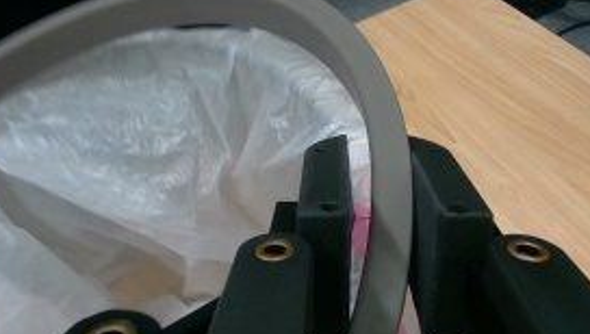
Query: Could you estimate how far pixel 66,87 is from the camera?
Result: 19.1 centimetres
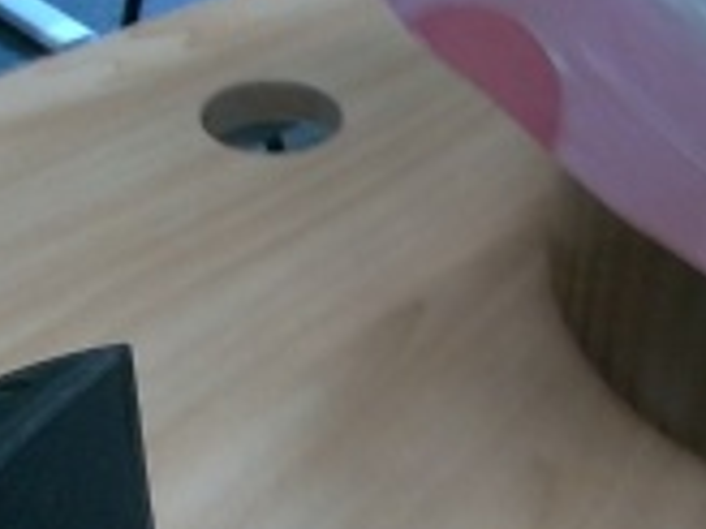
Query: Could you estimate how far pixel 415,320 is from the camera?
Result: 26.8 centimetres
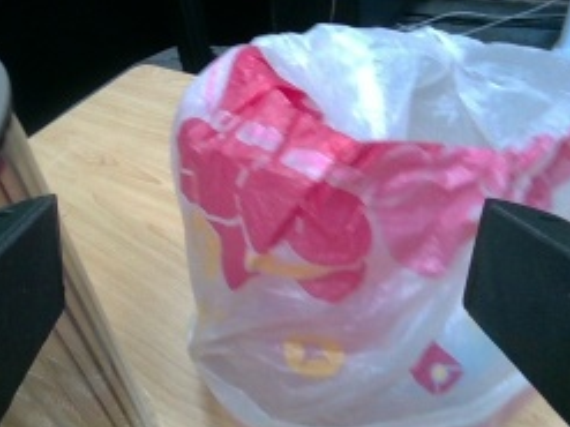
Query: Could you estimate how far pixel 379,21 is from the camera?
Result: 176.4 centimetres
